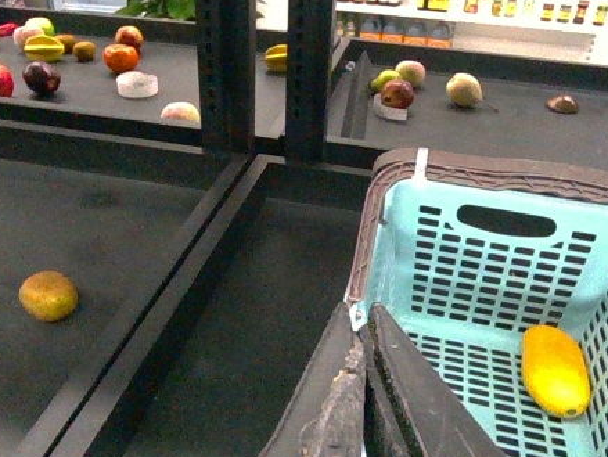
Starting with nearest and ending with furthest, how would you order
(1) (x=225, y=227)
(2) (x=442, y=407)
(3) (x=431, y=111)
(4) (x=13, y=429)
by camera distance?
(2) (x=442, y=407) < (4) (x=13, y=429) < (1) (x=225, y=227) < (3) (x=431, y=111)

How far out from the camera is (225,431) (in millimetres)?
566

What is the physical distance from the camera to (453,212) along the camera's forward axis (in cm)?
61.9

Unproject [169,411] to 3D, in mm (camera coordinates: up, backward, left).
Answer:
(-190, -583, 139)

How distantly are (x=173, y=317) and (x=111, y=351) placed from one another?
0.265 feet

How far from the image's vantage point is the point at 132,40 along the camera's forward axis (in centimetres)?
158.2

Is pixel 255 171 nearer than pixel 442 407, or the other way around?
pixel 442 407

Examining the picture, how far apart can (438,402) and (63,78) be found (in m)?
1.57

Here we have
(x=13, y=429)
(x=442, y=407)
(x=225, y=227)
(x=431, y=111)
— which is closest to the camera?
(x=442, y=407)

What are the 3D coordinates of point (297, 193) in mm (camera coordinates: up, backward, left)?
(61, -948, 12)

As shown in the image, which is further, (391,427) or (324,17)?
(324,17)

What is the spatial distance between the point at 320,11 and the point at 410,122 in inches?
20.14

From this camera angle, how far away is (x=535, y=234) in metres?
0.61

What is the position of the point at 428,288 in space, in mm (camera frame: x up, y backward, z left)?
(-73, -673, -151)

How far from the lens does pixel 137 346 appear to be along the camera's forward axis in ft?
1.91

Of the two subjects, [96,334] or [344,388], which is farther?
[96,334]

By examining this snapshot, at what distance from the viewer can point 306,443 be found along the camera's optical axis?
7.0 centimetres

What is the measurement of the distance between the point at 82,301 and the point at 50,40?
1.10 metres

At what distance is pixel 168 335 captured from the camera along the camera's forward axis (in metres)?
0.62

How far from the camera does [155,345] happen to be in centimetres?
59.2

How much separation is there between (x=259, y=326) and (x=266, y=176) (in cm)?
32.3

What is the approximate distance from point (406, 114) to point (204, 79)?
0.55 metres

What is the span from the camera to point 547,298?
2.098ft
